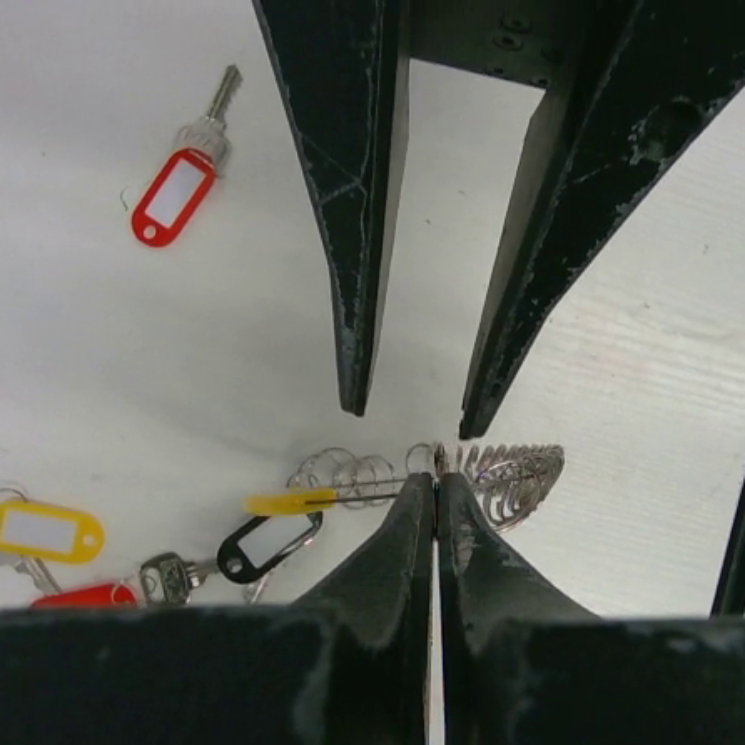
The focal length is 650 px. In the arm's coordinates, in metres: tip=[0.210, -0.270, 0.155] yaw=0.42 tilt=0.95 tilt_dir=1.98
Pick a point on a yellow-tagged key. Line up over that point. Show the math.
Yellow-tagged key: at (22, 527)
Where the gripper would land: (435, 466)
Gap right in the image ≈ -0.177 m
Gap up in the image ≈ -0.024 m
Image right, in the arm's axes = (cos(yaw), sin(yaw)) = (cos(0.42), sin(0.42)) = (0.913, 0.408)
Image up, in the arm's axes = (-sin(yaw), cos(yaw)) = (-0.408, 0.913)
Move = gap right · image right + gap up · image up = -0.177 · (0.913, 0.408) + (-0.024) · (-0.408, 0.913) = (-0.152, -0.094) m
Goal = tip + move = (0.210, -0.270) + (-0.152, -0.094) = (0.058, -0.364) m
Length of the move = √((-0.152)² + (-0.094)²) = 0.179 m
Lined up already (within 0.02 m)? 0.179 ≥ 0.02, so no
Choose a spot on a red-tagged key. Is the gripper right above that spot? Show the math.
Red-tagged key: at (114, 593)
Where the gripper would land: (435, 466)
Gap right in the image ≈ -0.137 m
Gap up in the image ≈ -0.052 m
Image right, in the arm's axes = (cos(yaw), sin(yaw)) = (cos(0.42), sin(0.42)) = (0.913, 0.408)
Image up, in the arm's axes = (-sin(yaw), cos(yaw)) = (-0.408, 0.913)
Move = gap right · image right + gap up · image up = -0.137 · (0.913, 0.408) + (-0.052) · (-0.408, 0.913) = (-0.104, -0.103) m
Goal = tip + move = (0.210, -0.270) + (-0.104, -0.103) = (0.106, -0.373) m
Length of the move = √((-0.104)² + (-0.103)²) = 0.146 m
Lined up (within 0.02 m)? 0.146 ≥ 0.02, so no
